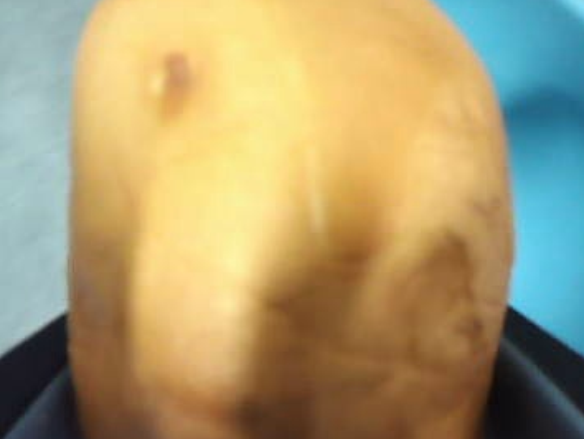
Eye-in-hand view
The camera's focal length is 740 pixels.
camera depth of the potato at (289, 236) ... 7.0cm
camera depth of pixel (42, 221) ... 22.4cm
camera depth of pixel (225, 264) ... 7.0cm
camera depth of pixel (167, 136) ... 7.5cm
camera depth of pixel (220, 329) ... 7.1cm
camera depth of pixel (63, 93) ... 21.5cm
